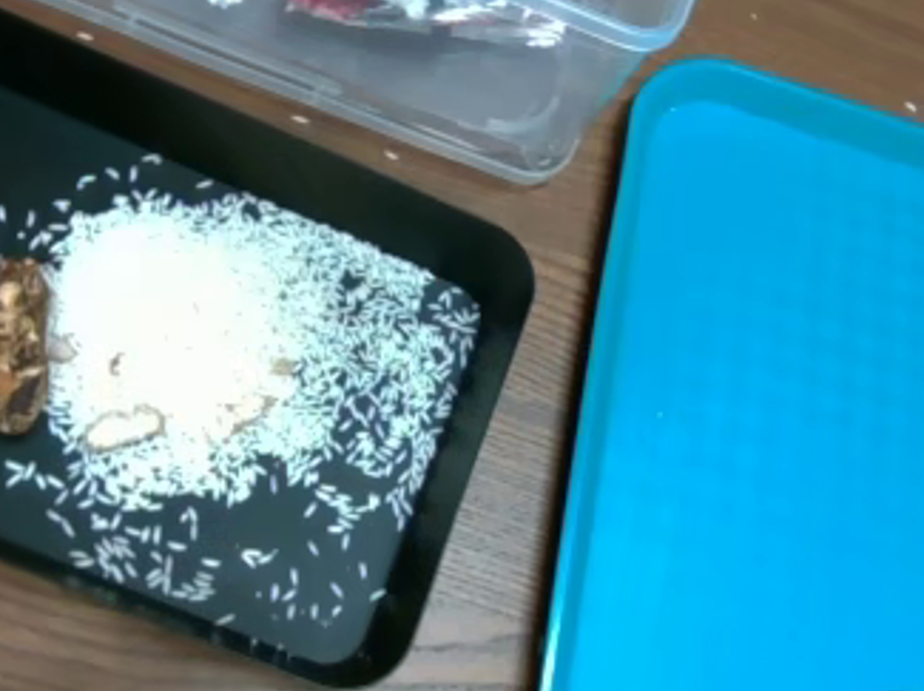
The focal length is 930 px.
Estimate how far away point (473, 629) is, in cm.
35.7
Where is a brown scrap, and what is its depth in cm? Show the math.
Pixel: (4, 297)
Endpoints: (2, 260), (2, 433)
Span in pixels = 433 - 260 = 173 px
True span ~ 6.2 cm
Distance from the camera = focal length * true span / span in pixels = 930 * 6.2 / 173 = 33.3 cm
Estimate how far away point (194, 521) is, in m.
0.343
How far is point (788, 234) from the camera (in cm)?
43.7
